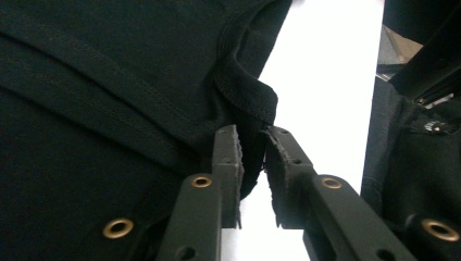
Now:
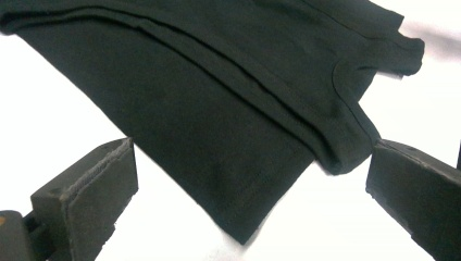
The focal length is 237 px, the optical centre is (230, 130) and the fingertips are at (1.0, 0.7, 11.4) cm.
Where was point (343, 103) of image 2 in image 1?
[217, 99]
